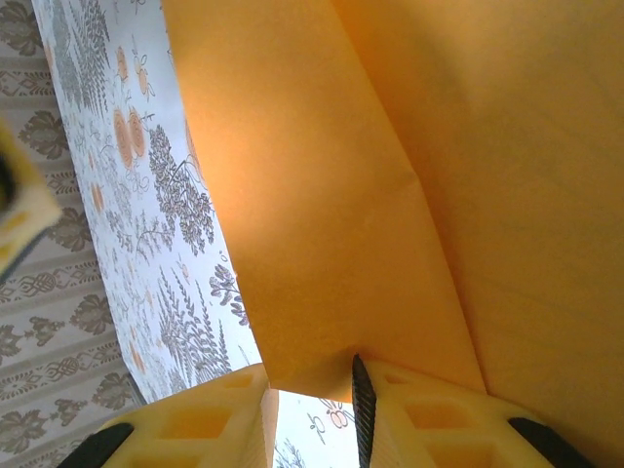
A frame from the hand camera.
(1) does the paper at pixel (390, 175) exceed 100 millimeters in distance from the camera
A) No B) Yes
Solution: A
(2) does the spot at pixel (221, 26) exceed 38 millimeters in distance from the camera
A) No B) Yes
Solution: B
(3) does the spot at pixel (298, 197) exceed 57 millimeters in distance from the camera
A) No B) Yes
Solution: B
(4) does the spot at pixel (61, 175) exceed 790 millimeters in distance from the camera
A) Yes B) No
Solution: B
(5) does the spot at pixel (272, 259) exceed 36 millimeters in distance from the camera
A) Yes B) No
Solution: A
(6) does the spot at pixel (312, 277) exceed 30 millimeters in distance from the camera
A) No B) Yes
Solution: B
